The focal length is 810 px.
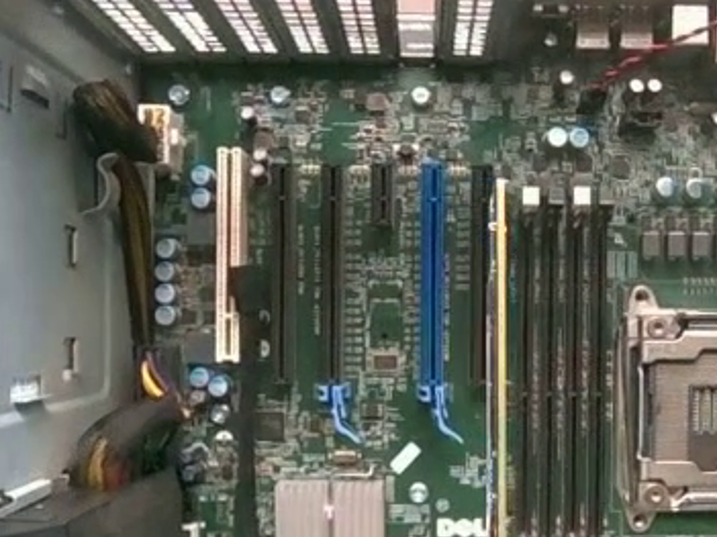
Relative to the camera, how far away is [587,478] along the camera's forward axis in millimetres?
323

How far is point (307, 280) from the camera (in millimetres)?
341

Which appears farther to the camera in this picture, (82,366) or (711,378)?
(711,378)

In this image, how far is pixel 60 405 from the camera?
27.7 centimetres

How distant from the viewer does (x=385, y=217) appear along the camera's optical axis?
0.329m

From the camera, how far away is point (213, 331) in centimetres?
34.1

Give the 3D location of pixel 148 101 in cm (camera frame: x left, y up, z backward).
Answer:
(8.6, 6.9, -35.1)

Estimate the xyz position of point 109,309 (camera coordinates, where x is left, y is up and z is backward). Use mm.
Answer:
(95, -16, -321)

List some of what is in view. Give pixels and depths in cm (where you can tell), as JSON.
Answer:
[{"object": "empty processor socket", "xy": [709, 403], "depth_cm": 32.0}, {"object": "ram", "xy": [505, 403]}]

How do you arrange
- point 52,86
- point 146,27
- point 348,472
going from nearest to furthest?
point 52,86
point 146,27
point 348,472

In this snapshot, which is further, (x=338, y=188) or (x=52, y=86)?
(x=338, y=188)

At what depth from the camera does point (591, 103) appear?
33.2 cm

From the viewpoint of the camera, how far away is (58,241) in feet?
0.926

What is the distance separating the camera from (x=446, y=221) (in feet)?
1.109

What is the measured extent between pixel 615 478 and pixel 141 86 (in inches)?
10.11

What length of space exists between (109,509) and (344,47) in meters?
0.192

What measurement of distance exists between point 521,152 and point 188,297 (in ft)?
0.498

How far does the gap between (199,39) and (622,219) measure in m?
0.184
